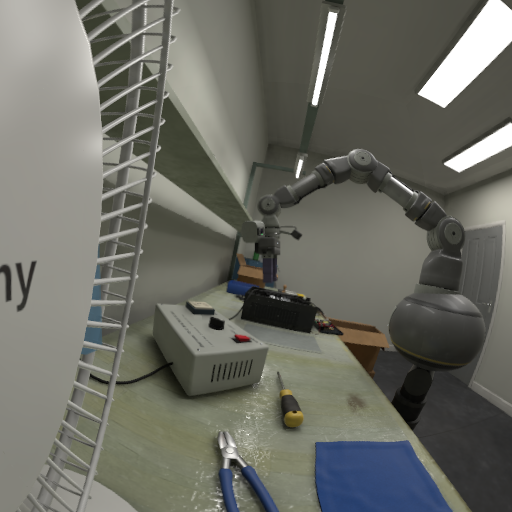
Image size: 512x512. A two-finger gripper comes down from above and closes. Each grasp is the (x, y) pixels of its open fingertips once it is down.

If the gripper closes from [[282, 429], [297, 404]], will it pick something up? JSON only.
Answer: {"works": true}

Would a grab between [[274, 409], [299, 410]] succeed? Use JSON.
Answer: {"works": true}

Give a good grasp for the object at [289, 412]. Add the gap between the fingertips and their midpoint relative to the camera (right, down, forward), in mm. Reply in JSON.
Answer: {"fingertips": [[269, 412], [305, 412]], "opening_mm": 72, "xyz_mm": [58, 284, 331]}

